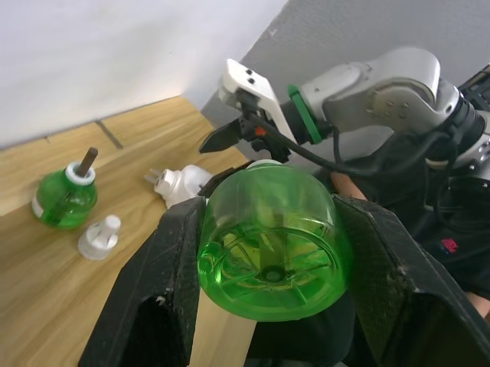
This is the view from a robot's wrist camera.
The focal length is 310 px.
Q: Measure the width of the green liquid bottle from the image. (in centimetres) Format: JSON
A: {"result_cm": 4.1}
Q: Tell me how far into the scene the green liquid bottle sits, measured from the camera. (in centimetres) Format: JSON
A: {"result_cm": 7.7}
